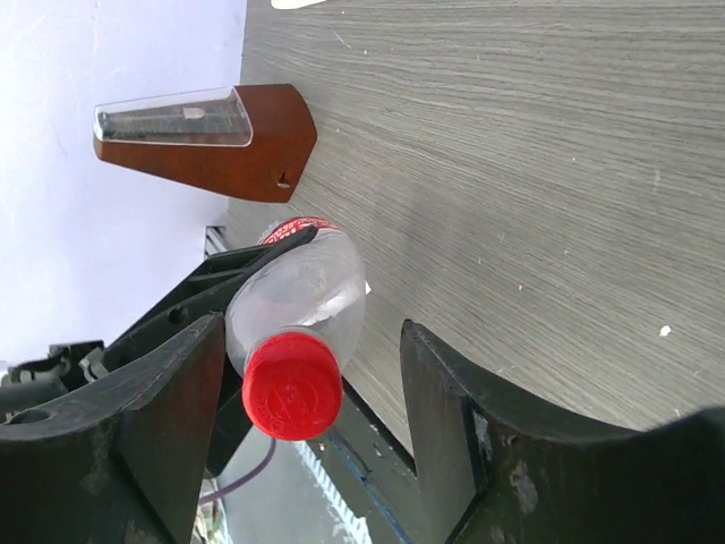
Operator: Determine whether the gripper is lined up with the bottle to a tolerance of 1.8 cm.
Robot: nope
Operator: Measure how far the red cap is from the gripper's fingertips. Report lengths in cm. Roughly is fine. Leave out the unit.
Robot: 2
